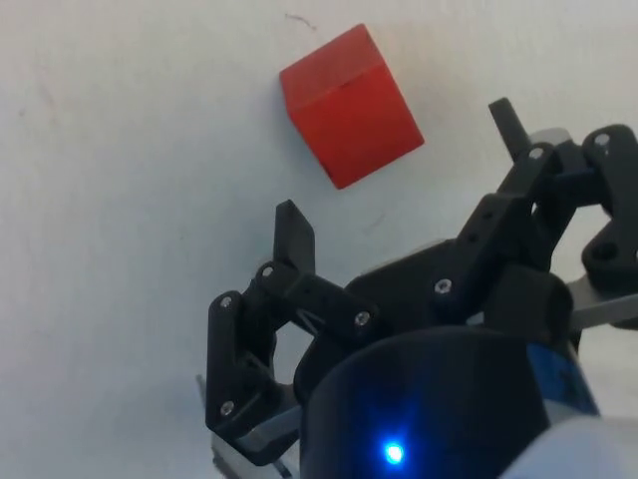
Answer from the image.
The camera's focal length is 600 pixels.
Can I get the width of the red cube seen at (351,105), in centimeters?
4.8 cm
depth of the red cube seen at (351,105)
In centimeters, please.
27.0 cm
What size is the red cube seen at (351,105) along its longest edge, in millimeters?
67 mm
